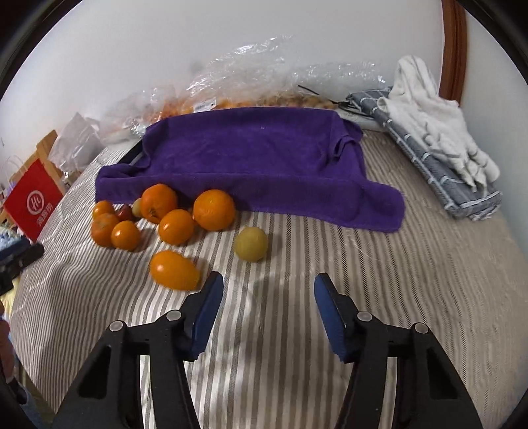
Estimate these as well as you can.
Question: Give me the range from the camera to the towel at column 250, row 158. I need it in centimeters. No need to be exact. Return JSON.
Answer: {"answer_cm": 25}

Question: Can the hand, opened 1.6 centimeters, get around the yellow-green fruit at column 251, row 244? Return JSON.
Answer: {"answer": false}

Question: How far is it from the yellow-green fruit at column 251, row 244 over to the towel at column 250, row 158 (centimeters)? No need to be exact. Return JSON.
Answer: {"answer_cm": 14}

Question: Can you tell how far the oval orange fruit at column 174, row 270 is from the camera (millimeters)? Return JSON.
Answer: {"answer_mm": 135}

